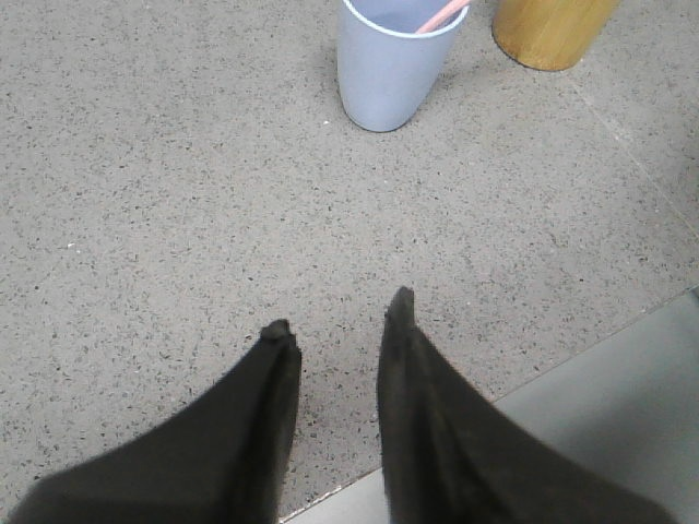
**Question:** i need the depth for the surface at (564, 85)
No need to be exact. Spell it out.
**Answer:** Forty-four centimetres.

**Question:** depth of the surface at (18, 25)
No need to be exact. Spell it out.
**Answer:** Forty-one centimetres.

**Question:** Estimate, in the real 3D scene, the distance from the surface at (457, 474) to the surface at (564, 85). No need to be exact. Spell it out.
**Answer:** Forty-three centimetres.

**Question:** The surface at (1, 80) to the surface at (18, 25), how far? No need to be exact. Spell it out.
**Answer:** Five centimetres.

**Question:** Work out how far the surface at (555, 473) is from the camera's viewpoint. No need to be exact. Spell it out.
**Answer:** Seven centimetres.

